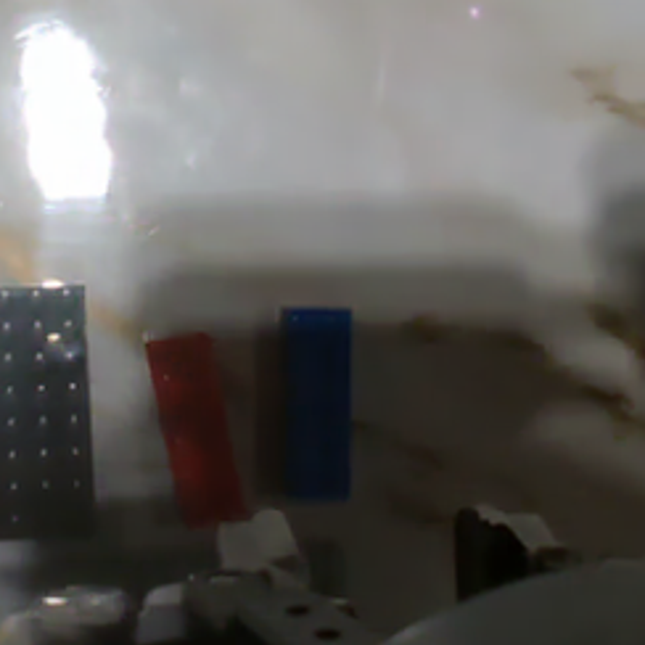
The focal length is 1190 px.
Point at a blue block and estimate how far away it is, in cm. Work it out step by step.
Location: (313, 329)
Opposite edges: (315, 310), (315, 498)
Span in pixels = 498 - 310 = 188 px
True span ≈ 4.7 cm
Distance from the camera = focal length × true span / span in pixels = 1190 × 4.7 / 188 = 29.8 cm
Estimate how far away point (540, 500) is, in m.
0.309
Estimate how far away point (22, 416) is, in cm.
29.9
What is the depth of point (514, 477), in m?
0.309
